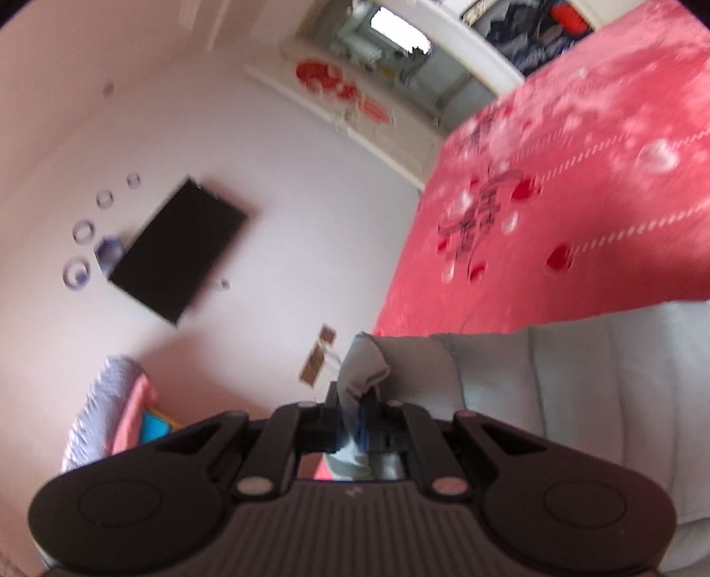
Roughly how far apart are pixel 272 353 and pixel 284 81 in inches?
79.25

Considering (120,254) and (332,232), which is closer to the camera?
(120,254)

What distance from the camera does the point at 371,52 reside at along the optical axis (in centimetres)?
357.4

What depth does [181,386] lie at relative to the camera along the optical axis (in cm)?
129.9

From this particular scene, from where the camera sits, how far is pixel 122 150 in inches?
55.67

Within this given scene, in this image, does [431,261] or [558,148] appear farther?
[431,261]

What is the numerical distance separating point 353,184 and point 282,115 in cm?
74.3

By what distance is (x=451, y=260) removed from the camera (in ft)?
2.393

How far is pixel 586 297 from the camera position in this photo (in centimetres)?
35.9

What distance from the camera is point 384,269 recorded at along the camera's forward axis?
6.818 ft

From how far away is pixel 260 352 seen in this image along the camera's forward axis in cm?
153.9

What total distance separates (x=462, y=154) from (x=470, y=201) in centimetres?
38.0

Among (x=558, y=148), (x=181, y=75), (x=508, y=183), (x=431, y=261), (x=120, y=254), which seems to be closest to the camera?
(x=558, y=148)

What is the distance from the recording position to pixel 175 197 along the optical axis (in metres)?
1.468

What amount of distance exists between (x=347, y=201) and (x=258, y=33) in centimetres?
194.5

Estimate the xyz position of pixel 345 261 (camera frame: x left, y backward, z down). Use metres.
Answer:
(0.046, -1.952, -0.290)

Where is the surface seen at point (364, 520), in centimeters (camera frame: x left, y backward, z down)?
(-0.2, -4.9, 3.6)

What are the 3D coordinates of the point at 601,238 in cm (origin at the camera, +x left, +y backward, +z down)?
(-35.9, -37.4, -10.4)

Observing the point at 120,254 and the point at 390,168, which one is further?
the point at 390,168

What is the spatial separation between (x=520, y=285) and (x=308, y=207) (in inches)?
64.78

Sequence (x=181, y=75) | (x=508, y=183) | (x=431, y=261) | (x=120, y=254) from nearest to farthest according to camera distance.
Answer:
(x=508, y=183), (x=431, y=261), (x=120, y=254), (x=181, y=75)

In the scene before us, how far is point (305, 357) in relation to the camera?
1644 millimetres

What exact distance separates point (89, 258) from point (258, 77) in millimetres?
1785
